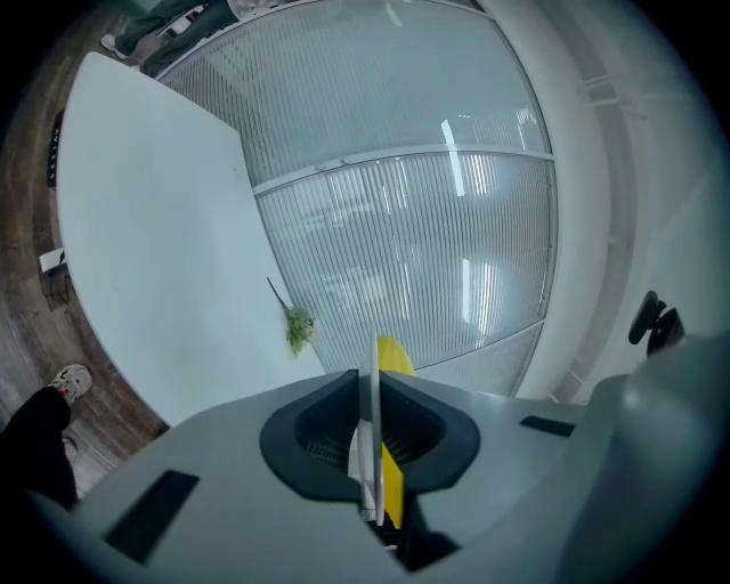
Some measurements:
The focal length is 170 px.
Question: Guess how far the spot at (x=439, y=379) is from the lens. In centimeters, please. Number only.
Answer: 100.3

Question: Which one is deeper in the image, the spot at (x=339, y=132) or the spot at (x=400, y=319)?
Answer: spot at (x=400, y=319)

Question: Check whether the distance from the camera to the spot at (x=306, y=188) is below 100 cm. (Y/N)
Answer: Y

